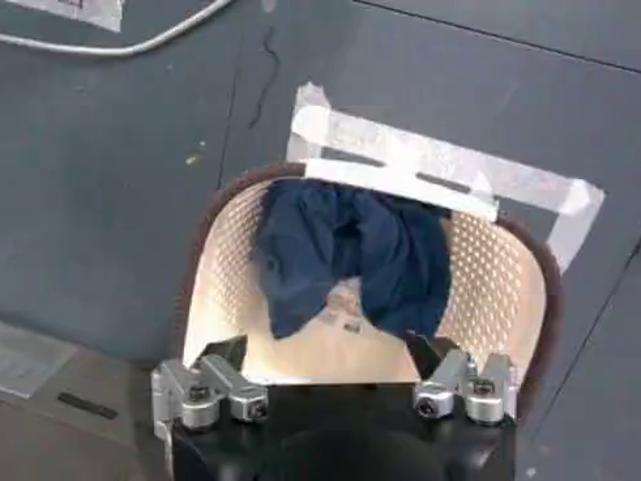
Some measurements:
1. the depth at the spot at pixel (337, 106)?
56.5 centimeters
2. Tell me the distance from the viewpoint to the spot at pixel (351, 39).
53.7 centimeters
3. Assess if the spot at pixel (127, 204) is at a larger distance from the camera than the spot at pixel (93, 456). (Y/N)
Y
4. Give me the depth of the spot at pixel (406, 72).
54.3 centimeters
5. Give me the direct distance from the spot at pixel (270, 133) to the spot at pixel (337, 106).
9.6 centimeters
